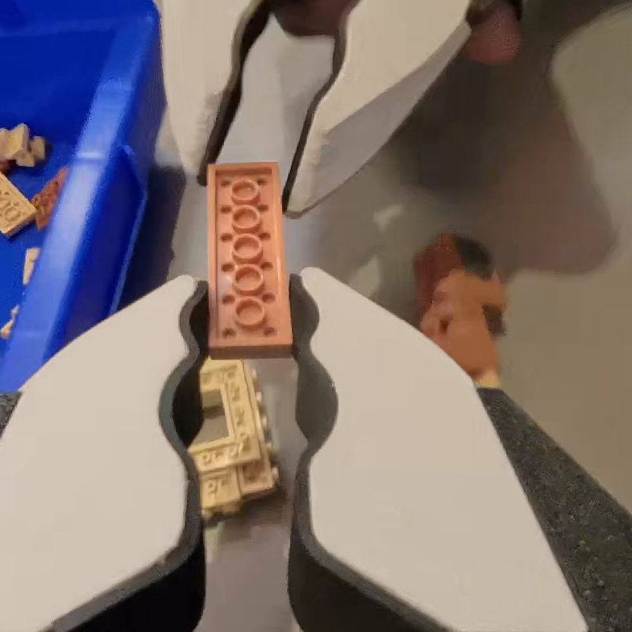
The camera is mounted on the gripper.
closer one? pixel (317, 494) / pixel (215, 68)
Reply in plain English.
Pixel (317, 494), by the look of it.
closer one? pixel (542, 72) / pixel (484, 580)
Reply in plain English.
Pixel (484, 580), by the look of it.
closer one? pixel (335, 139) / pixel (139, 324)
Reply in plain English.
Pixel (139, 324), by the look of it.
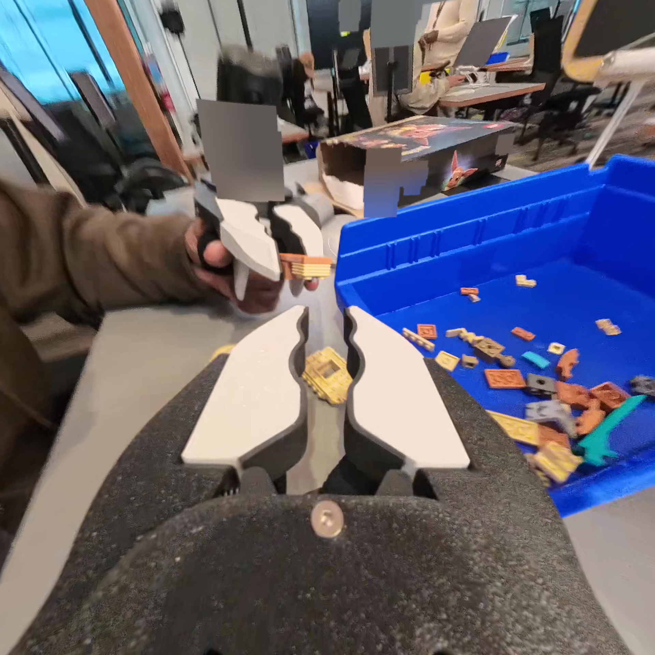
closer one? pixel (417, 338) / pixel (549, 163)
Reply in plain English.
Pixel (417, 338), by the look of it.
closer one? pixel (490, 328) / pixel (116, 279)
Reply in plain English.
Pixel (490, 328), by the look of it.
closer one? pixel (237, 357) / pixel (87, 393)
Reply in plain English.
Pixel (237, 357), by the look of it.
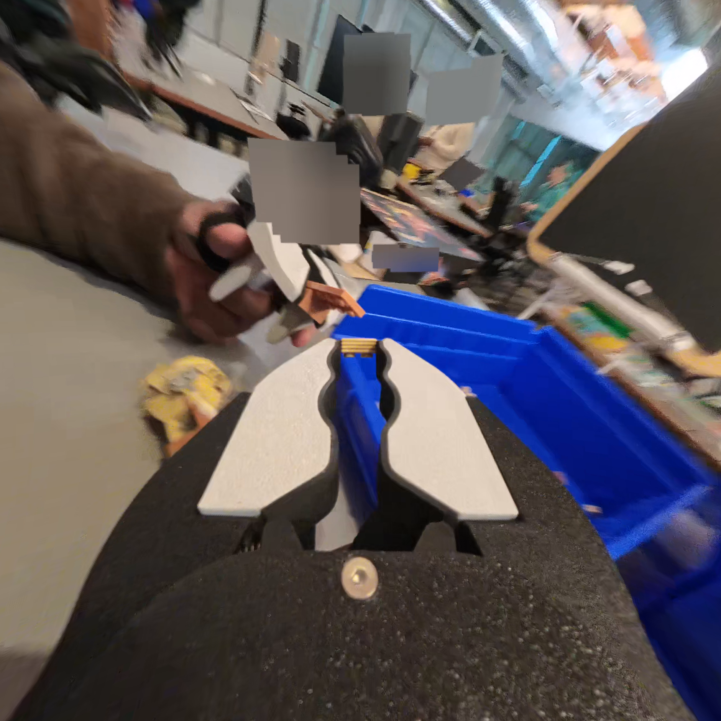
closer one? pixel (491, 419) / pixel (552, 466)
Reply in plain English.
Pixel (491, 419), by the look of it.
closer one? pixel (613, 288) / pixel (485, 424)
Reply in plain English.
Pixel (485, 424), by the look of it.
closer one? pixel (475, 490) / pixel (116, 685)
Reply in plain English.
Pixel (116, 685), by the look of it.
